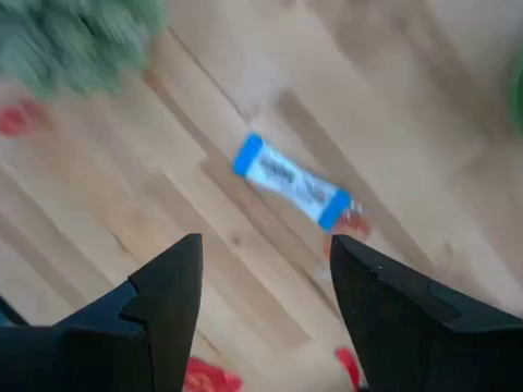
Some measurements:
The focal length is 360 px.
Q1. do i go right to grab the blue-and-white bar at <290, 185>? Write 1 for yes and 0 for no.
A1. 1

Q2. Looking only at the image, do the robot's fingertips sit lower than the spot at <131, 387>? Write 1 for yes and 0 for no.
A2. 0

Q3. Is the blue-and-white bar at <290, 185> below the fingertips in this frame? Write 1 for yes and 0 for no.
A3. 0

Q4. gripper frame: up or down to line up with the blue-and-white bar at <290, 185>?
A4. down

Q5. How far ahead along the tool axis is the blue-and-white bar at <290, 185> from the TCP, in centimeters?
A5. about 16.7 cm

